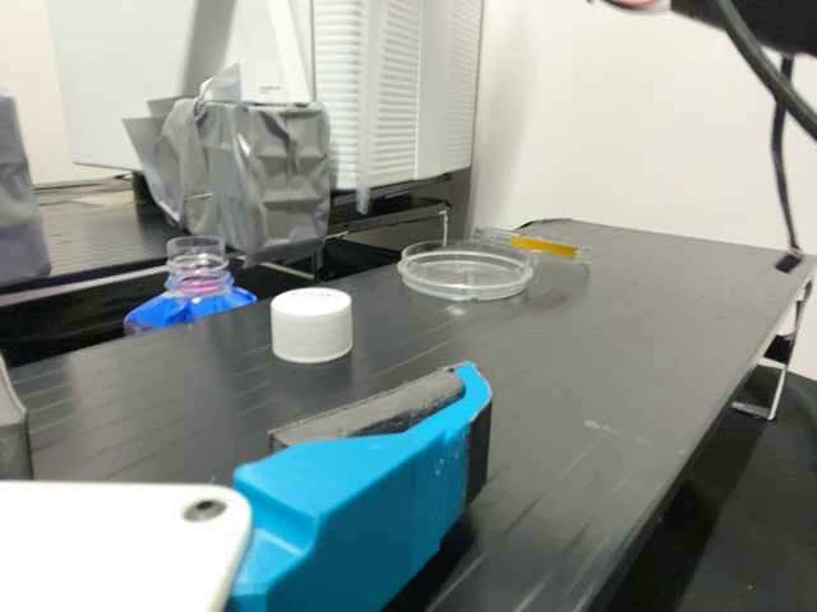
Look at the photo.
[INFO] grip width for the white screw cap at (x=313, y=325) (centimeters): 3.9
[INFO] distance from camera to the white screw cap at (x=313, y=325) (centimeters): 26.0
